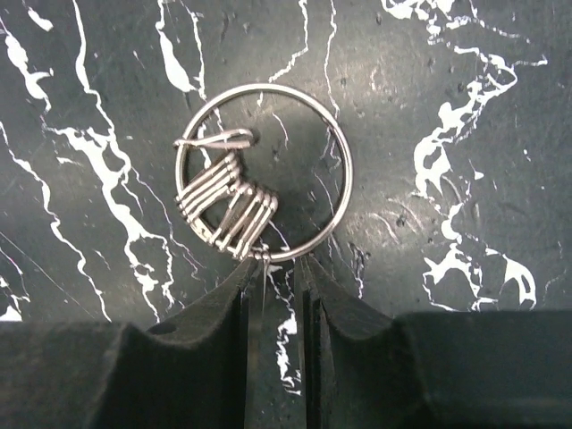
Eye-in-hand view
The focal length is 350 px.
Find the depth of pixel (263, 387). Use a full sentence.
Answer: Pixel (263, 387) appears at a camera distance of 198 mm.
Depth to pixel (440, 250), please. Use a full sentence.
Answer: The estimated depth of pixel (440, 250) from the camera is 171 mm.
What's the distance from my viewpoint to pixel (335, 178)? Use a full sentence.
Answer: In camera coordinates, pixel (335, 178) has a depth of 166 mm.
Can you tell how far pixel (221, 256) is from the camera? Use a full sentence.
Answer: Pixel (221, 256) sits 180 mm from the camera.
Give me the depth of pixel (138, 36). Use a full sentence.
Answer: The depth at pixel (138, 36) is 157 mm.
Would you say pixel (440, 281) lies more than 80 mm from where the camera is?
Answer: Yes
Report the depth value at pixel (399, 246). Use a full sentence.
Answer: Pixel (399, 246) appears at a camera distance of 172 mm.
